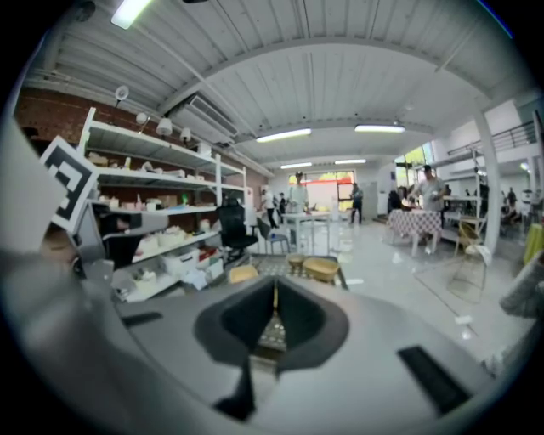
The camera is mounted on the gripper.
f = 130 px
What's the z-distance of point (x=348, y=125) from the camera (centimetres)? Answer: 230.0 cm
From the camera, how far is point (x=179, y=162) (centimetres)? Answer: 177.2 cm
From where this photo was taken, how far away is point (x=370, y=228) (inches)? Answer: 143.1 in
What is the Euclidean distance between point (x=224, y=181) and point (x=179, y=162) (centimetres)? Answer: 151.6 cm
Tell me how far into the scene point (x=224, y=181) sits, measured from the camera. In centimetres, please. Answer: 327.0 cm
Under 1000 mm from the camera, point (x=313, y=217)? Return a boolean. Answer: False
